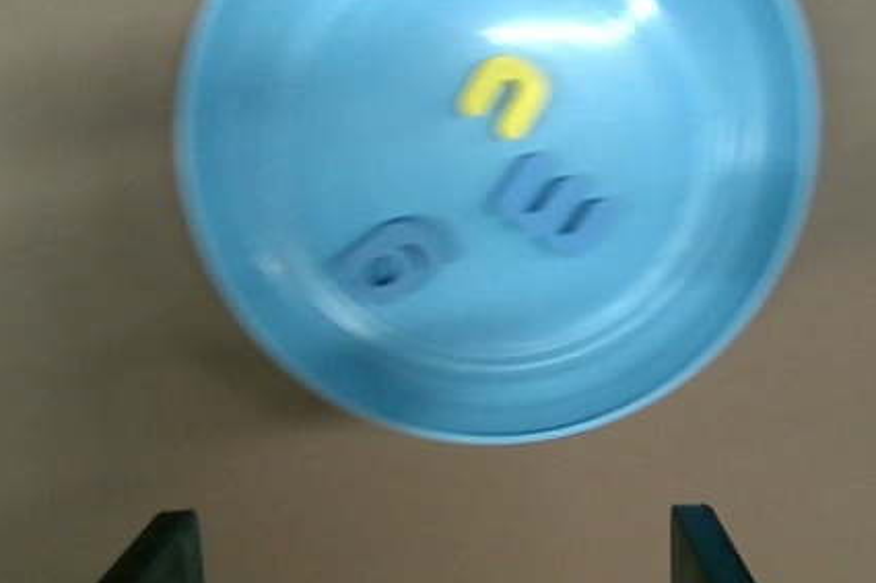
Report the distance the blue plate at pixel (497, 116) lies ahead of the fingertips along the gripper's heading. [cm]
Estimated 11.1 centimeters.
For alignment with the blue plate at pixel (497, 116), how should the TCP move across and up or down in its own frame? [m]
Go 0.014 meters to the right and 0.084 meters up.
